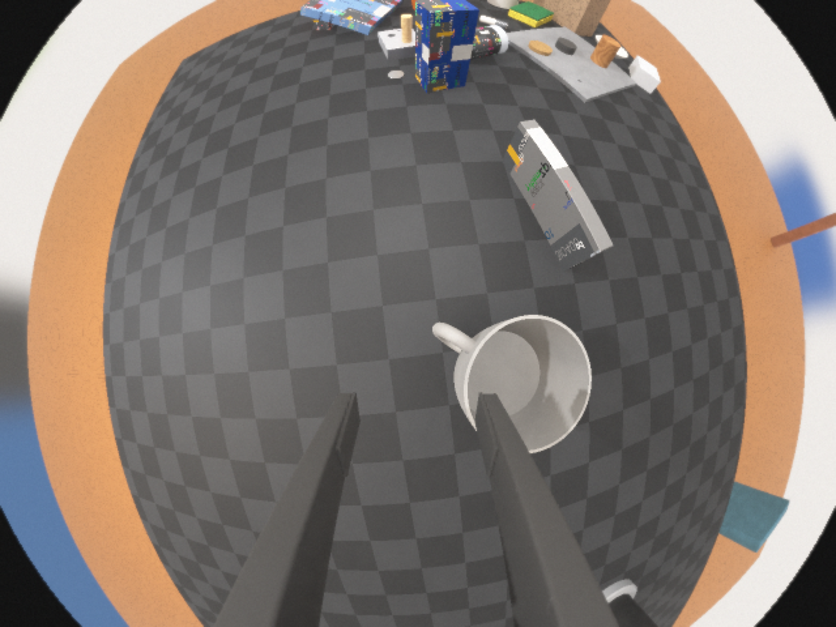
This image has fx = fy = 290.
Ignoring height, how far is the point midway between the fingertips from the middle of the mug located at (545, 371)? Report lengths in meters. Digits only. 0.075
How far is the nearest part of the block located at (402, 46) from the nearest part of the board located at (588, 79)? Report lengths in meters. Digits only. 0.150
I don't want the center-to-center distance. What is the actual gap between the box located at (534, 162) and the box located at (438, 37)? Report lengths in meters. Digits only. 0.134
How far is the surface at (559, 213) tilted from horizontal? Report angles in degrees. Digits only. 90
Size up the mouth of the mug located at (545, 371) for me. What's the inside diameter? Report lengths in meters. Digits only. 0.088
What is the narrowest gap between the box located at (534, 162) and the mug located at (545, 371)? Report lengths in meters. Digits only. 0.079
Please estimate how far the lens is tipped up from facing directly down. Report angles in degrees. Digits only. 6
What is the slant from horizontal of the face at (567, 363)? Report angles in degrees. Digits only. 88
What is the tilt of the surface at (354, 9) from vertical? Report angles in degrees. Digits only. 68
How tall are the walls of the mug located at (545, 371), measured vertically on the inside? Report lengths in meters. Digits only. 0.076
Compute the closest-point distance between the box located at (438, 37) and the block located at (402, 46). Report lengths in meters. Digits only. 0.054
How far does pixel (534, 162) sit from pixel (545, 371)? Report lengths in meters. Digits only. 0.193
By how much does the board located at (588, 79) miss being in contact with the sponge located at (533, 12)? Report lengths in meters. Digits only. 0.014
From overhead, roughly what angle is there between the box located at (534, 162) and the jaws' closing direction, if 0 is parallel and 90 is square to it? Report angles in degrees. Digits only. 66
